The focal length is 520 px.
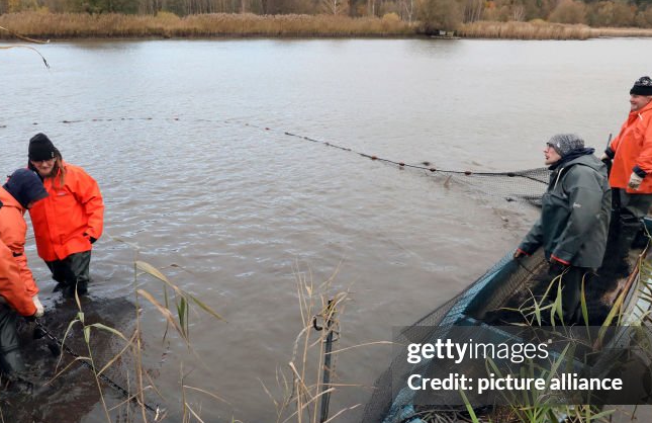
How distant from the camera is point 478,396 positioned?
3938 mm

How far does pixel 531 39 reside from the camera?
2175 inches

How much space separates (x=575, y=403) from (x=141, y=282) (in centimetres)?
517

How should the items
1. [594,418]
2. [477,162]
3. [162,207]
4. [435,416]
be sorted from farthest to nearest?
[477,162] > [162,207] > [435,416] > [594,418]

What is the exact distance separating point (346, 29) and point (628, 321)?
50591 millimetres

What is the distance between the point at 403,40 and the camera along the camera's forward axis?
167 ft

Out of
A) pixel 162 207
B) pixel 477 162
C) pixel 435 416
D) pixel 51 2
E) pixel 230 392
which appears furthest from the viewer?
pixel 51 2

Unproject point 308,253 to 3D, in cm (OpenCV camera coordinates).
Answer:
(-26, 61, 738)

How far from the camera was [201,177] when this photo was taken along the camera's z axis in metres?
10.7

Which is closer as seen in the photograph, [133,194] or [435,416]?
[435,416]

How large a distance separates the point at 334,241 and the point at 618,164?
3761 mm

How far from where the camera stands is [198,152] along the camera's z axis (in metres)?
12.5

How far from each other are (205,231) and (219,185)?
239cm

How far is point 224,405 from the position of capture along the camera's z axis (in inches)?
167

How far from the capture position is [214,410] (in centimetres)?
416

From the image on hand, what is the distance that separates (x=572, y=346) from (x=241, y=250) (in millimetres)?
5033

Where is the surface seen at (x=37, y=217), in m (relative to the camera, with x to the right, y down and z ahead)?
(-2.84, 0.06, 4.94)

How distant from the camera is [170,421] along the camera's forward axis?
3.99m

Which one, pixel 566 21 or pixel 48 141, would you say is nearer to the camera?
pixel 48 141

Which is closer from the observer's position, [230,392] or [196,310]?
[230,392]

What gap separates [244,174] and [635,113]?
23.0 ft

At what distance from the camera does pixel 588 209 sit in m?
4.54

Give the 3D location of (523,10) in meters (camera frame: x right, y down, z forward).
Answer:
(29.62, -30.14, 83.97)
